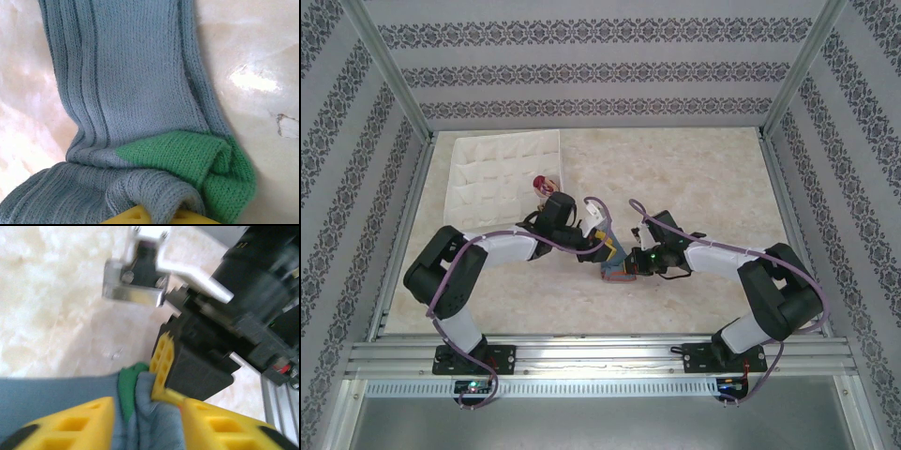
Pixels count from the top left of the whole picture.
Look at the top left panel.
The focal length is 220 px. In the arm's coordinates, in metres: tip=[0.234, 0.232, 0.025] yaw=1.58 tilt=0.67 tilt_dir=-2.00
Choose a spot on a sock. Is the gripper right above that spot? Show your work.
Sock: at (135, 72)
Going straight down, the gripper lands at: (175, 200)
Error right in the image ≈ -0.014 m
Error up in the image ≈ 0.059 m
Image right, in the arm's axes = (cos(yaw), sin(yaw)) = (cos(1.58), sin(1.58)) = (-0.009, 1.000)
Image up, in the arm's axes = (-sin(yaw), cos(yaw)) = (-1.000, -0.009)
Move = error right × image right + error up × image up = -0.014 × (-0.009, 1.000) + 0.059 × (-1.000, -0.009) = (-0.059, -0.015) m
New position = tip + move = (0.234, 0.232) + (-0.059, -0.015) = (0.175, 0.217) m
Distance to move = √((-0.059)² + (-0.015)²) = 0.061 m
Lined up (within 0.02 m)? 0.061 ≥ 0.02, so no
